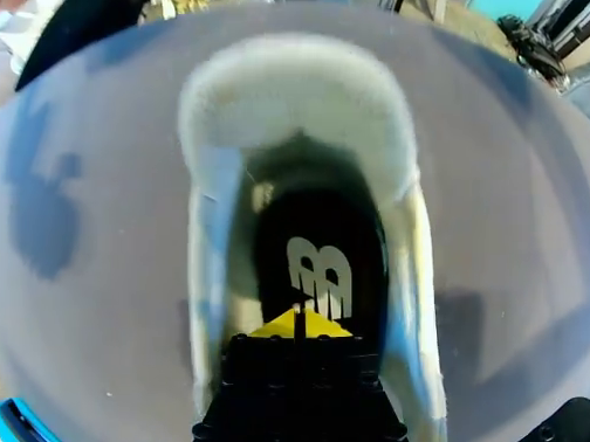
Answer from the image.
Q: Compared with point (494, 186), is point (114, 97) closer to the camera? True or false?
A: False.
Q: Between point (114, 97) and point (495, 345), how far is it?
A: I'd say 41.1 centimeters.
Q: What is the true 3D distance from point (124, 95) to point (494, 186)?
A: Close to 33.5 centimeters.
